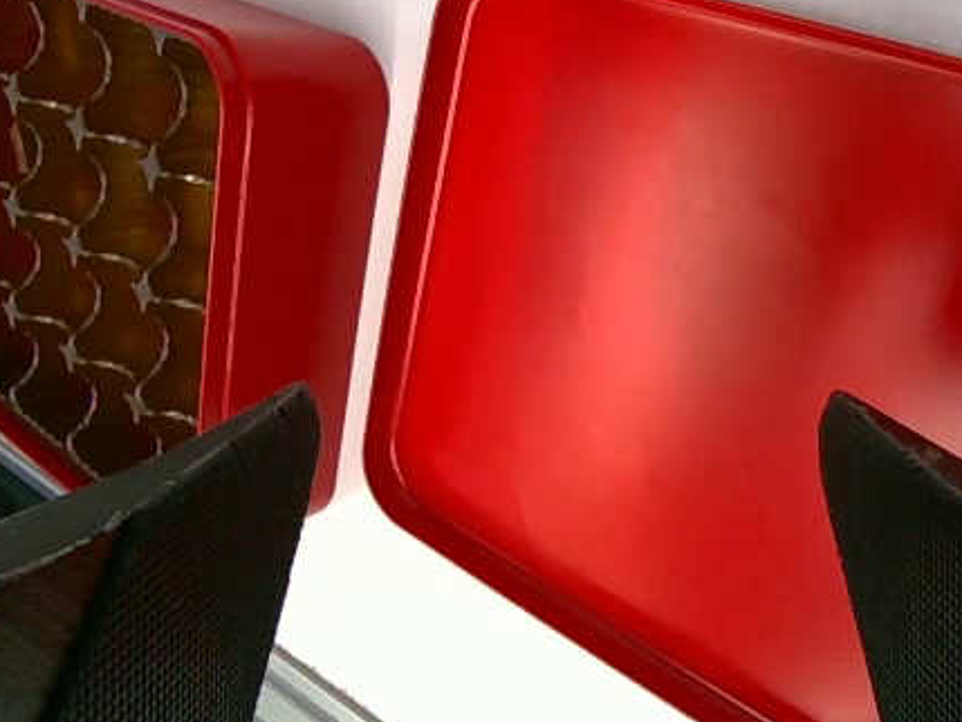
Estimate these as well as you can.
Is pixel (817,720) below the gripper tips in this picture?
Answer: Yes.
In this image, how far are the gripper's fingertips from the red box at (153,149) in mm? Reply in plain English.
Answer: 193 mm from the fingertips.
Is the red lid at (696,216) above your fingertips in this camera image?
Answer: Yes.
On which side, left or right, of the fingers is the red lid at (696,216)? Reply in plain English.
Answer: Hmm, right.
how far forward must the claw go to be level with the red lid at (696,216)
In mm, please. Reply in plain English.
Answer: 82 mm in the pointing direction.
